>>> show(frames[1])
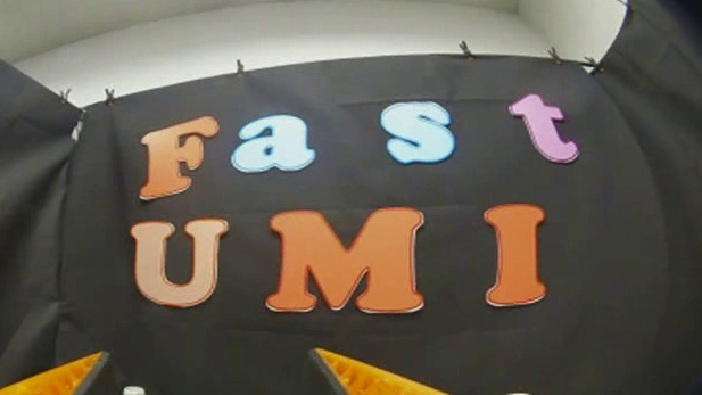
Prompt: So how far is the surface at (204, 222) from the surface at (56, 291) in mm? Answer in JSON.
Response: {"value_mm": 606}

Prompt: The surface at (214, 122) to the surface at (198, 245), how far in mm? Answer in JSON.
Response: {"value_mm": 404}

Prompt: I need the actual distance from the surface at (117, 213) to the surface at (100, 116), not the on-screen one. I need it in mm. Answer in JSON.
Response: {"value_mm": 439}

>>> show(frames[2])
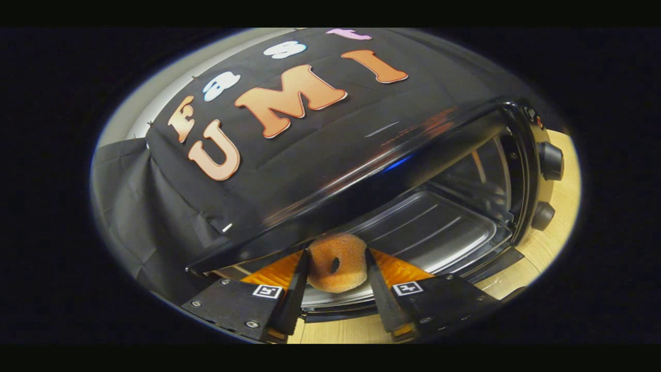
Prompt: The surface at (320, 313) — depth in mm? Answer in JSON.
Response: {"value_mm": 168}

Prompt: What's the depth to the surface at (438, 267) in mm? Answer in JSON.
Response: {"value_mm": 118}

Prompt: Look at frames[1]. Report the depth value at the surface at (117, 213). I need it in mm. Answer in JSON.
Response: {"value_mm": 944}

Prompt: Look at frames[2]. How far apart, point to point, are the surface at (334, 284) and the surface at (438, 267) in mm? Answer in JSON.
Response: {"value_mm": 95}

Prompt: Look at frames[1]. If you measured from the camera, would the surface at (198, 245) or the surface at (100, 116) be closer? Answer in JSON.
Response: {"value": "surface at (198, 245)"}

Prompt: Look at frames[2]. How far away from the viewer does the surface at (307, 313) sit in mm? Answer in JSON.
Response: {"value_mm": 173}

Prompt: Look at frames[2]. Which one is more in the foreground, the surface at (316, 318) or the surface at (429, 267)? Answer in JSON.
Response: {"value": "surface at (429, 267)"}

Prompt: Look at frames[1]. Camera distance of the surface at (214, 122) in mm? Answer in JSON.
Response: {"value_mm": 983}

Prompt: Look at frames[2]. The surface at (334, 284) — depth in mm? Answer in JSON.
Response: {"value_mm": 115}

